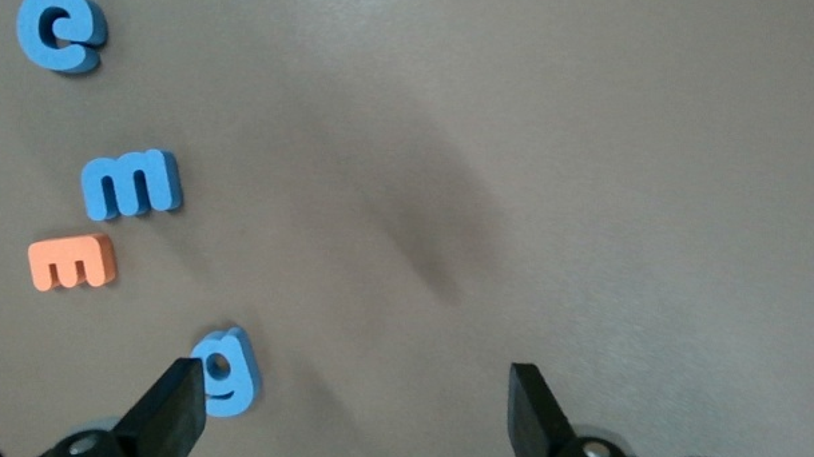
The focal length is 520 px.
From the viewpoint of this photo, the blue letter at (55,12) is 0.201 m away.
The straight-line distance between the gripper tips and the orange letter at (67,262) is 0.130 m.
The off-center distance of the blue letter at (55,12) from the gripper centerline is 0.121 m to the left.
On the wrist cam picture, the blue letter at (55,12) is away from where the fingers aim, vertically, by 0.129 m up.
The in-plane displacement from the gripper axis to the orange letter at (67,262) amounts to 0.119 m to the left and 0.030 m up.
